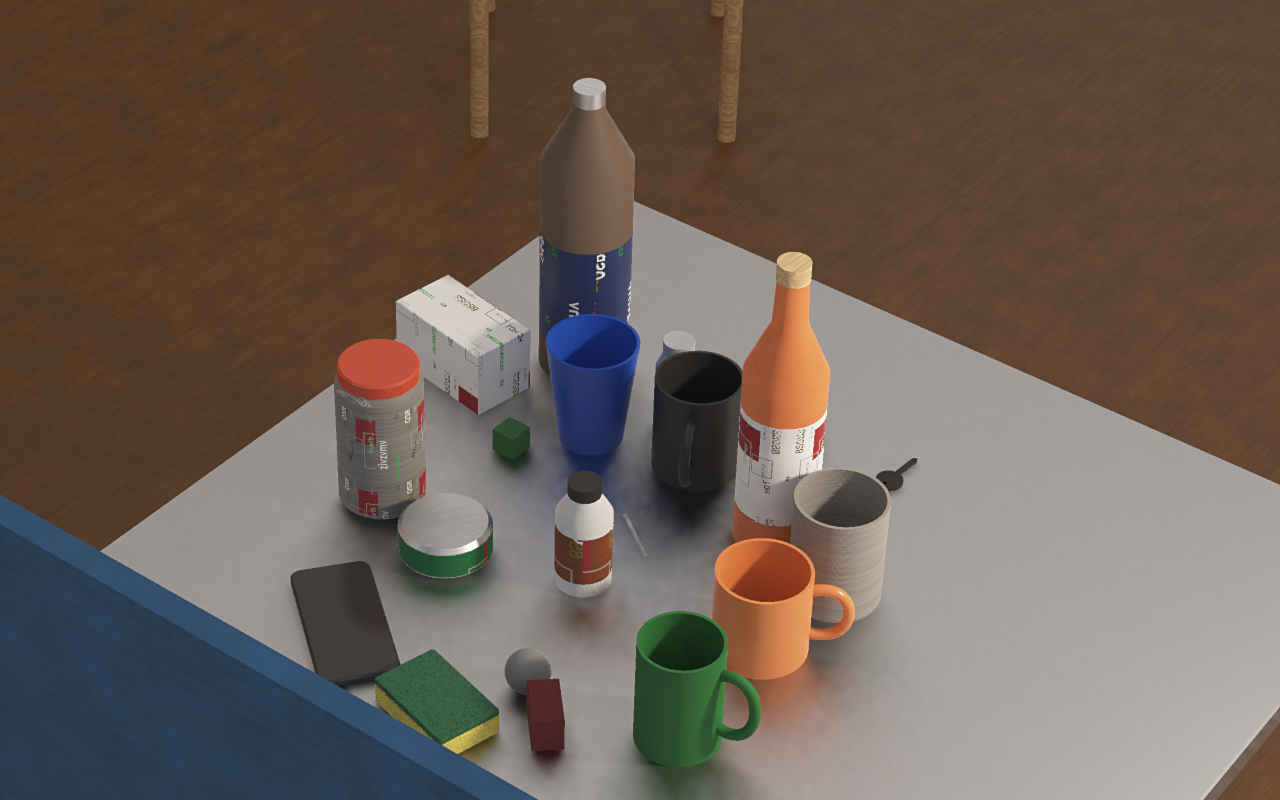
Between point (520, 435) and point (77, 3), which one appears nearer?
point (520, 435)

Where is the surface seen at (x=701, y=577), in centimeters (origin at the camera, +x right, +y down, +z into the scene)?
(5.5, 15.8, 259.3)

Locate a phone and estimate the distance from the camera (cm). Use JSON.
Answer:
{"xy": [344, 622], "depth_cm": 252.0}

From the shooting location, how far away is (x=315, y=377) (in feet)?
13.036

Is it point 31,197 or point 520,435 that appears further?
point 31,197

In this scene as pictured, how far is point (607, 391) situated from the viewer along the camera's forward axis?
2.669m

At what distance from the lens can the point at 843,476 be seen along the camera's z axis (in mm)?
2552

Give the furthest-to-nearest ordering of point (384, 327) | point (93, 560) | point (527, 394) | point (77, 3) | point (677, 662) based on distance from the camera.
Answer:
point (77, 3)
point (384, 327)
point (527, 394)
point (677, 662)
point (93, 560)

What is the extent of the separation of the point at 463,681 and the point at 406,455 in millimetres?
254

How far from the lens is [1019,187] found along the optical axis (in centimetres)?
439.6

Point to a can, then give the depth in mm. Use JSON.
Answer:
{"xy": [445, 535], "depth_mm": 2574}

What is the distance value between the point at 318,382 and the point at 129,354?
27.0cm

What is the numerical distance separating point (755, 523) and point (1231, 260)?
1.858m

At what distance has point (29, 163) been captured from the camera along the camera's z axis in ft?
14.331

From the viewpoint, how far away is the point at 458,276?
4.170m

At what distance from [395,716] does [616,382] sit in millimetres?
409

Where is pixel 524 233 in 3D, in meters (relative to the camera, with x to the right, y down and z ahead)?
(-0.169, -0.244, 4.261)

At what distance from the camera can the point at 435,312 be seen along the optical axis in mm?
2778

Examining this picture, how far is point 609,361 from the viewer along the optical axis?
8.971 ft
